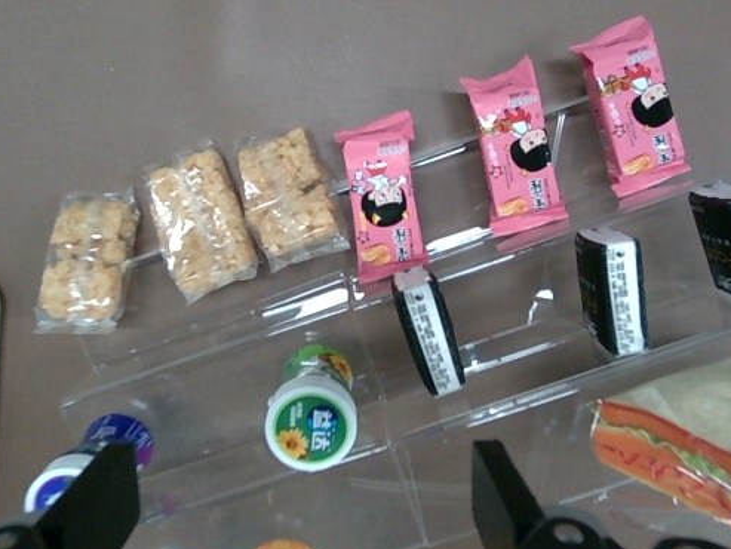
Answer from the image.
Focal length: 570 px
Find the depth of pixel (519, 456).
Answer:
Pixel (519, 456) sits 52.6 centimetres from the camera.
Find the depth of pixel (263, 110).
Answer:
Pixel (263, 110) sits 47.1 centimetres from the camera.
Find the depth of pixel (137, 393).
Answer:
Pixel (137, 393) sits 51.1 centimetres from the camera.
